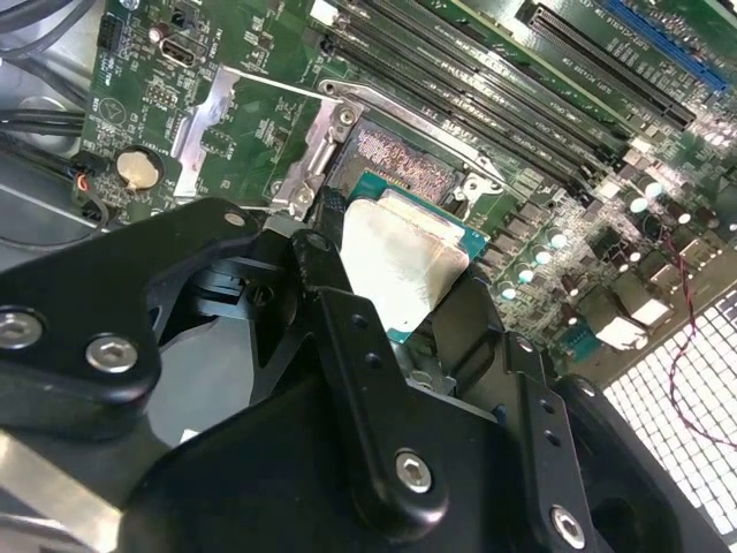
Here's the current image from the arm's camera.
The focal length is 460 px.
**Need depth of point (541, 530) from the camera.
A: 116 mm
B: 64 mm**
B: 64 mm

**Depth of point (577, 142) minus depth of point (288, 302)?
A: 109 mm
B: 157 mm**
A: 109 mm

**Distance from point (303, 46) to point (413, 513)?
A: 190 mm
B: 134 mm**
A: 190 mm

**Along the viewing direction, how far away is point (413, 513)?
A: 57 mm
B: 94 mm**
A: 57 mm

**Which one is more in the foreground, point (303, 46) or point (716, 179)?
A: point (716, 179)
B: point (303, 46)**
B: point (303, 46)

